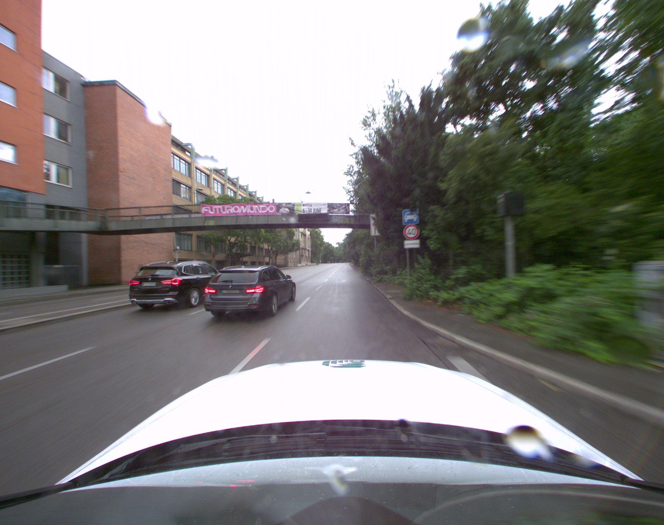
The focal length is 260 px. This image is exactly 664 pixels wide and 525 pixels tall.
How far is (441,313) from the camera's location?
6.98m

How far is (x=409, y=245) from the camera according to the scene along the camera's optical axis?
12.6 metres

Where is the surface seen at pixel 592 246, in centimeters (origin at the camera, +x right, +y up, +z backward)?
(673, 40, -650)

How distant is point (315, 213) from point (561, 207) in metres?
16.6

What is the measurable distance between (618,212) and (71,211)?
31524mm

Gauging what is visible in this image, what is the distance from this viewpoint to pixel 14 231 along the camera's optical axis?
16.7m

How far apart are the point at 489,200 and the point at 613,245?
312cm

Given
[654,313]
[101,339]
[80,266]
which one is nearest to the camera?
[654,313]

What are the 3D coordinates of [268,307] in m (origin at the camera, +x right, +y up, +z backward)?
(-1.73, -1.23, -7.22)

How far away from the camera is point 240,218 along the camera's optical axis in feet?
70.3

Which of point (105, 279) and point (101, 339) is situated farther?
point (105, 279)

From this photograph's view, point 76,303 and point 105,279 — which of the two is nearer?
point 76,303

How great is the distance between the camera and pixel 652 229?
5.68 m

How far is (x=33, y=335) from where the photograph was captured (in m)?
6.01

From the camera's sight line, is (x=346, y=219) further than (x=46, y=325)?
Yes

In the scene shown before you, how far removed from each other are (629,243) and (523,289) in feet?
10.1

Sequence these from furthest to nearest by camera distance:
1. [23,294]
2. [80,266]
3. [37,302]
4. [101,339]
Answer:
1. [80,266]
2. [23,294]
3. [37,302]
4. [101,339]

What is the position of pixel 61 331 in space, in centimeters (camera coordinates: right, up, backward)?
(-648, -163, -649)

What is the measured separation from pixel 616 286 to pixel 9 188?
100ft

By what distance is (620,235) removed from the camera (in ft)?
20.2

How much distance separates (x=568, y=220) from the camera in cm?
693

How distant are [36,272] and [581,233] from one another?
99.7ft

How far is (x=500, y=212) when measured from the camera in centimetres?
653
